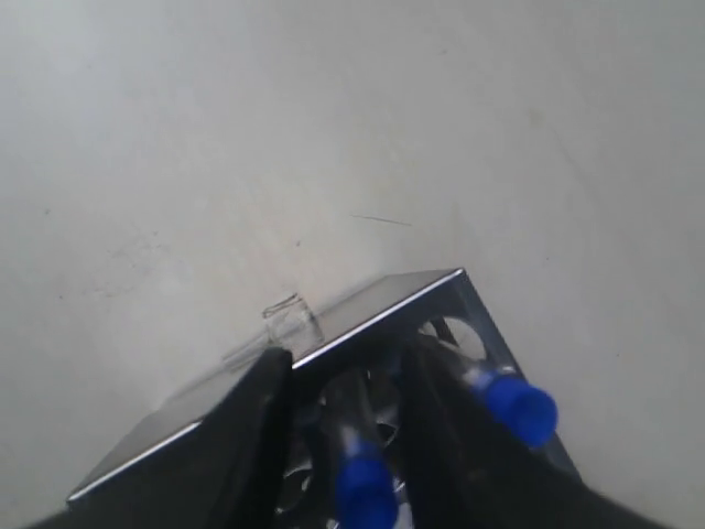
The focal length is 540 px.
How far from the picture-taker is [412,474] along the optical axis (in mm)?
112

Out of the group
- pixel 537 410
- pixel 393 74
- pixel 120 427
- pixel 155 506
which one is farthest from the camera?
pixel 393 74

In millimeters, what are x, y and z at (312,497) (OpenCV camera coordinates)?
(-9, 61, 130)

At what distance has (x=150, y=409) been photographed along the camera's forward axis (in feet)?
0.676

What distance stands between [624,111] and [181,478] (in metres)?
0.252

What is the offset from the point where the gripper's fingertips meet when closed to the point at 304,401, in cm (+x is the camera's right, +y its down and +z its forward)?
(-1.1, 0.7, 1.2)

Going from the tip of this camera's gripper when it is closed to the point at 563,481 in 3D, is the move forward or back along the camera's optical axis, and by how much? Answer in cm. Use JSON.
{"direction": "back", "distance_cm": 4.9}

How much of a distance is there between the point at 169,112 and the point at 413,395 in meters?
0.164

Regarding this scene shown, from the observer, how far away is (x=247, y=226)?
220 mm

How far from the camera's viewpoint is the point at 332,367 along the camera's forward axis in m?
0.134

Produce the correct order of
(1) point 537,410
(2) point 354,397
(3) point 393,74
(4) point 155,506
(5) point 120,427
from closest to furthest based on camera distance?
(4) point 155,506 → (1) point 537,410 → (2) point 354,397 → (5) point 120,427 → (3) point 393,74

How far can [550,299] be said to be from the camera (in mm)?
237

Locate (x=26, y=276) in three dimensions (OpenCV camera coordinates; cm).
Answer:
(-12.1, 1.3, 20.5)

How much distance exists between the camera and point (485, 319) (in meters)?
0.141

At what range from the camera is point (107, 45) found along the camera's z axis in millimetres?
220

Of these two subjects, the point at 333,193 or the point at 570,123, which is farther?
the point at 570,123

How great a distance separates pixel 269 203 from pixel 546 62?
0.142m

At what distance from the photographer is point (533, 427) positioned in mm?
103

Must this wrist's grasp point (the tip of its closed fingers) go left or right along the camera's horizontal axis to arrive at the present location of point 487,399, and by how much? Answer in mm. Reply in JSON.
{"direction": "right", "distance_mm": 27}

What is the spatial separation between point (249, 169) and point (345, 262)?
5.5cm

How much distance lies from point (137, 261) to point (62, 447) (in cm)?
7.2

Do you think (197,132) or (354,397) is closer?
(354,397)

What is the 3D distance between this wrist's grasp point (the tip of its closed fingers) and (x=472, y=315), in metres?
0.040

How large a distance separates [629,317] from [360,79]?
0.518 ft

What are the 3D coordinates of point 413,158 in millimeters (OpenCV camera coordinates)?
(27, -36, 235)

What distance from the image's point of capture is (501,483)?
6.9 centimetres

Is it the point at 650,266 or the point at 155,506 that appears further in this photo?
the point at 650,266
